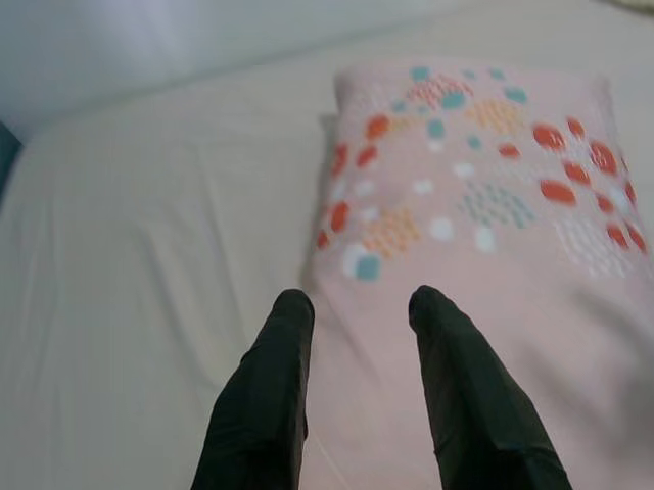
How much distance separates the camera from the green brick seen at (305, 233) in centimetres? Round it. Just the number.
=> Not in this picture.
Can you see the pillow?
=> Yes.
